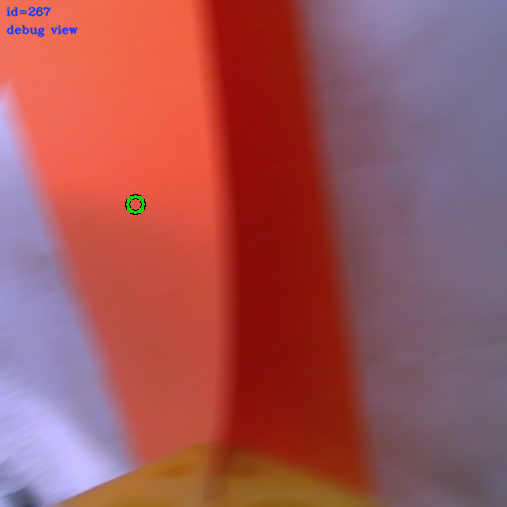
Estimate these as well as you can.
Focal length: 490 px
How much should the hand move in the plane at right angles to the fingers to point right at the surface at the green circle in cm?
left by 1.9 centimetres, up by 3.8 centimetres
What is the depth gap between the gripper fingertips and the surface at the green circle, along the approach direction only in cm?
approximately 4.8 centimetres
